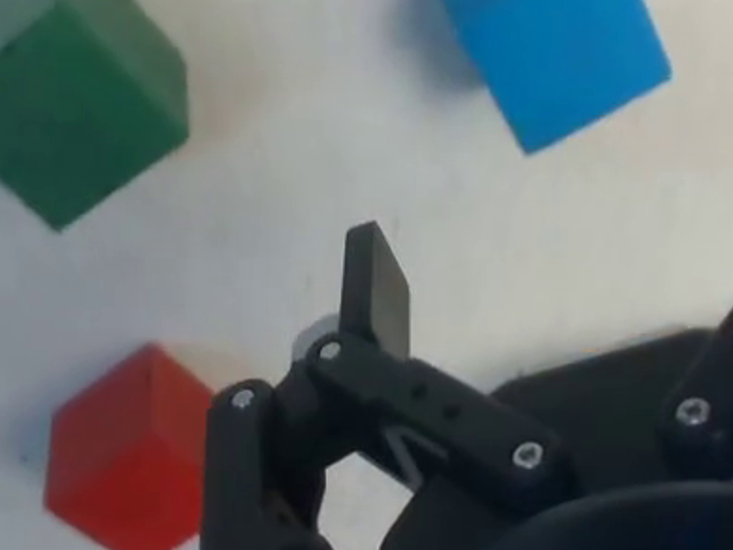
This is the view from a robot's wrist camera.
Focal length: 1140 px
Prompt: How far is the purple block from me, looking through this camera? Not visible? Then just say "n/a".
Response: n/a

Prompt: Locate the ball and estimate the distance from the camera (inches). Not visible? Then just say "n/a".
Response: n/a

Prompt: Find a red block. Give the pixel, then the depth in inches. Not visible? Then just say "n/a".
Response: (129, 454), 15.1 in

Prompt: Locate a green block and estimate the distance from the camera (inches). Not visible? Then just say "n/a".
Response: (61, 76), 12.1 in

